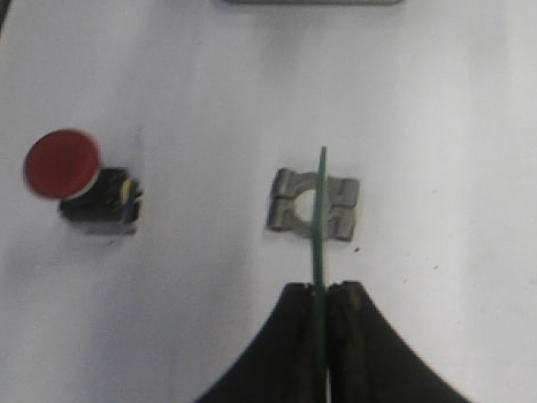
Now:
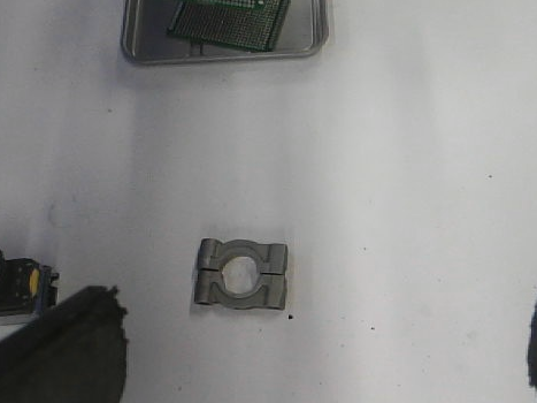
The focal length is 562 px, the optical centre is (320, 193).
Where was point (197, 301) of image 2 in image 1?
[270, 226]
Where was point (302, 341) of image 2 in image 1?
[367, 273]
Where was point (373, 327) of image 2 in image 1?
[436, 266]
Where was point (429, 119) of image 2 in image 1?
[512, 73]
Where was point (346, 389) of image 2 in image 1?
[406, 322]
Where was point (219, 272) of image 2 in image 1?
[292, 201]
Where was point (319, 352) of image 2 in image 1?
[382, 285]
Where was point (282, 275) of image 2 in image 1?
[353, 209]
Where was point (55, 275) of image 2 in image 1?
[140, 192]
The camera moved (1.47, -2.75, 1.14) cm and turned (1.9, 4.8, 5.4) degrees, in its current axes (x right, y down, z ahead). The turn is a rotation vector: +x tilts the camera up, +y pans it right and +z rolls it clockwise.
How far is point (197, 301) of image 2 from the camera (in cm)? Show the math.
In image 1: (270, 226)
Lens distortion: small
With the camera's turn undone = (270, 226) rotated by (-1.9, -4.8, -5.4) degrees = (226, 252)
Shift in y = 252 − 301 = -49 px
Pixels from centre = 252 − 193 = 59 px
Depth = (focal length × move down − pixels from centre × move ahead) ÷ shift = (562 × (-2.75) − 59 × 1.14) ÷ (-49) = (-1545.5 − 67.26) ÷ (-49) = -1612.76 ÷ (-49) = 32.9 cm
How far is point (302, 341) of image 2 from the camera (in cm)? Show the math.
In image 1: (367, 273)
Lens distortion: small
With the camera's turn undone = (367, 273) rotated by (-1.9, -4.8, -5.4) degrees = (328, 289)
Shift in y = 289 − 341 = -52 px
Pixels from centre = 289 − 193 = 96 px
Depth = (focal length × move down − pixels from centre × move ahead) ÷ shift = (562 × (-2.75) − 96 × 1.14) ÷ (-52) = (-1545.5 − 109.44) ÷ (-52) = -1654.94 ÷ (-52) = 31.8 cm
